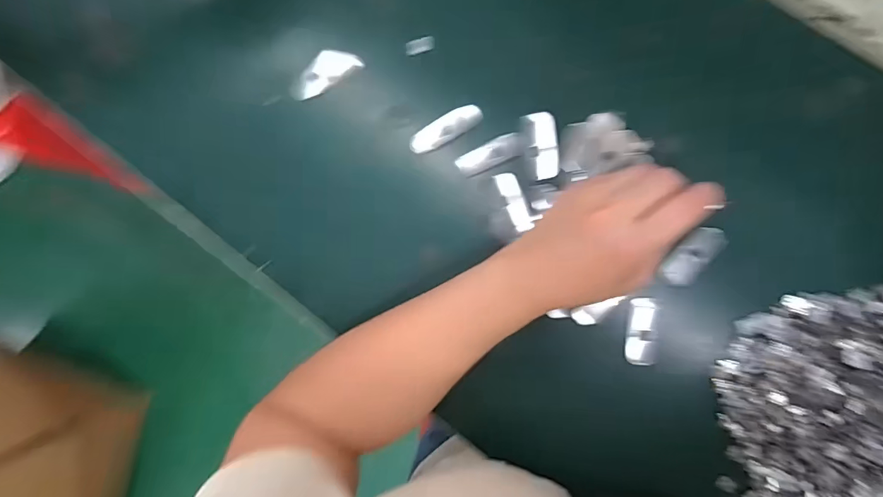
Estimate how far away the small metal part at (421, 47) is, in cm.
34.9
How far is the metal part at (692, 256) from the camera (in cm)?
32.0
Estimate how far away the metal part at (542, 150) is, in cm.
32.7
